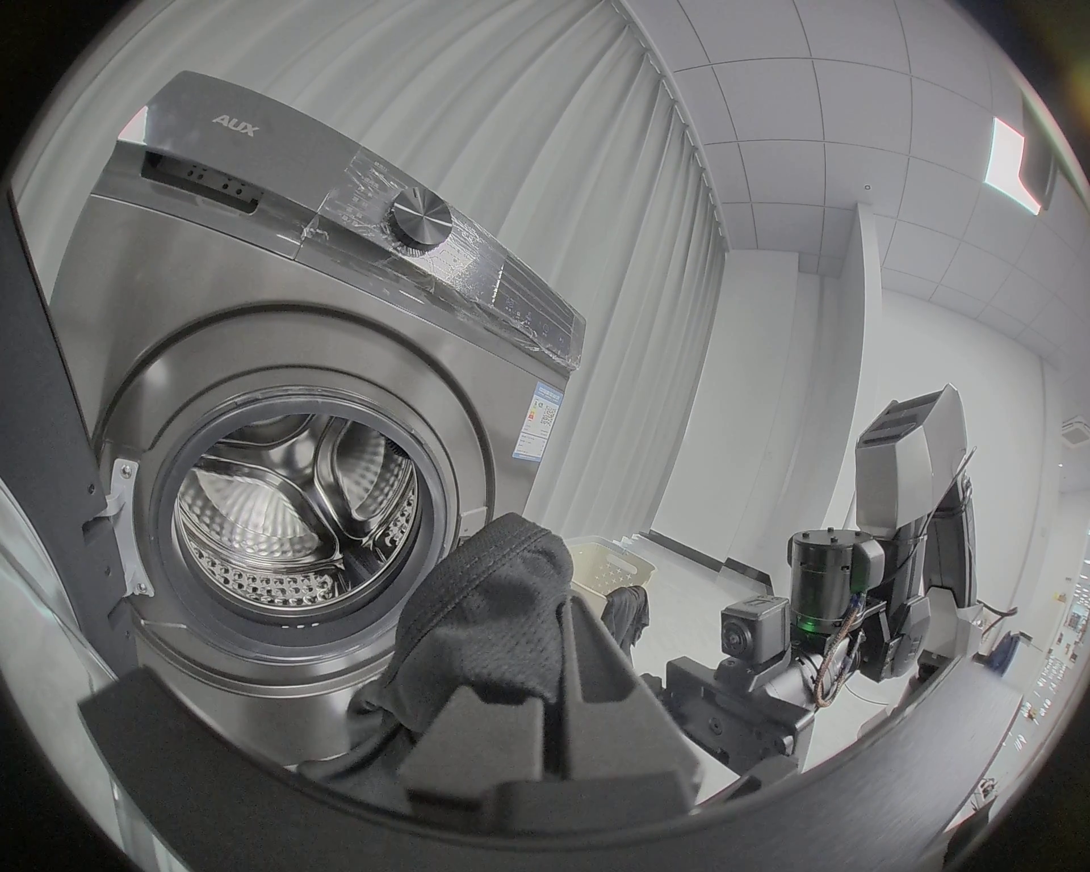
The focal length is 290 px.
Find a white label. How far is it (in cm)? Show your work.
Location: (546, 401)
Endpoints: (526, 459), (551, 387)
Apparent span = √((551 − 526)² + (459 − 387)²) = 76 px
True span ≈ 11.6 cm
Distance = focal length × true span / apparent span = 290 × 11.6 / 76 = 44.3 cm
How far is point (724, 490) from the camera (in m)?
2.149
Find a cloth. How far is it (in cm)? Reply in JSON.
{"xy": [626, 616], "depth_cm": 61.5}
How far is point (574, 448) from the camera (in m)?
1.270
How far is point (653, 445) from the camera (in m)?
1.911
